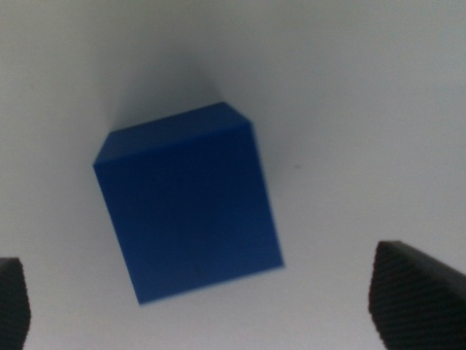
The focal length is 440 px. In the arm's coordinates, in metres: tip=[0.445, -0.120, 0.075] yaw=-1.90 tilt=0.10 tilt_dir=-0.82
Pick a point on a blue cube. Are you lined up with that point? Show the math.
Blue cube: at (189, 211)
Going straight down, the gripper lands at: (191, 244)
Gap right in the image ≈ 0.000 m
Gap up in the image ≈ 0.012 m
Image right, in the arm's axes = (cos(yaw), sin(yaw)) = (cos(-1.90), sin(-1.90)) = (-0.323, -0.946)
Image up, in the arm's axes = (-sin(yaw), cos(yaw)) = (0.946, -0.323)
Move = gap right × image right + gap up × image up = 0.000 × (-0.323, -0.946) + 0.012 × (0.946, -0.323) = (0.011, -0.004) m
New position = tip + move = (0.445, -0.120) + (0.011, -0.004) = (0.456, -0.124) m
Length of the move = √(0.011² + (-0.004)²) = 0.012 m
Lined up (within 0.02 m)? 0.012 < 0.02, so yes
